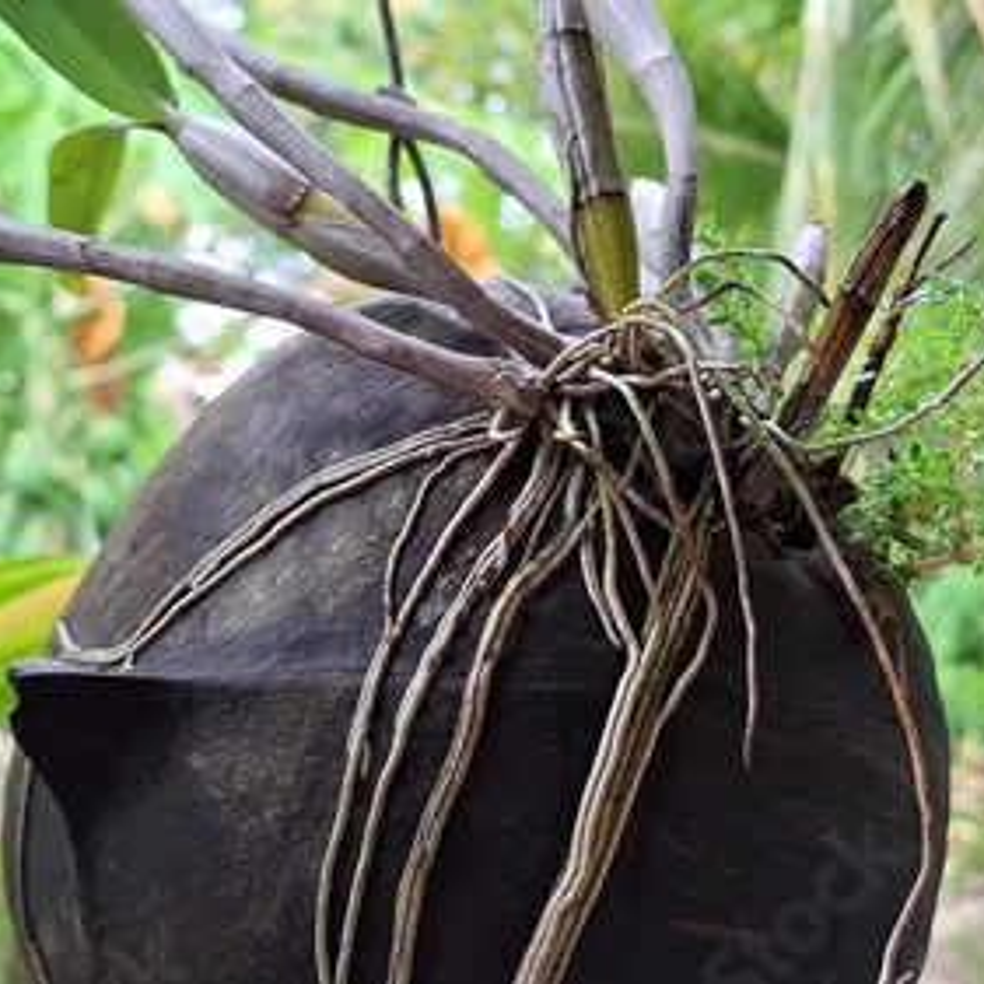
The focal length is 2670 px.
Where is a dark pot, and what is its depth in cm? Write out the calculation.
Pixel: (274, 695)
Opposite edges: (15, 681), (940, 814)
Size in pixels = sqrt((940 - 15)^2 + (814 - 681)^2) = 935 px
Actual size: about 17.0 cm
Depth = focal length * actual size / size in pixels = 2670 * 17.0 / 935 = 48.5 cm
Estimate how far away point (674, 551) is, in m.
0.49
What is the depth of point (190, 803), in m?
0.48
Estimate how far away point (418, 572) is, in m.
0.49
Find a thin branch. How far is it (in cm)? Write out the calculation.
Pixel: (407, 127)
Opposite edges: (225, 43), (565, 204)
Size in pixels = sqrt((565 - 225)^2 + (204 - 43)^2) = 376 px
Actual size: about 8.3 cm
Depth = focal length * actual size / size in pixels = 2670 * 8.3 / 376 = 58.9 cm
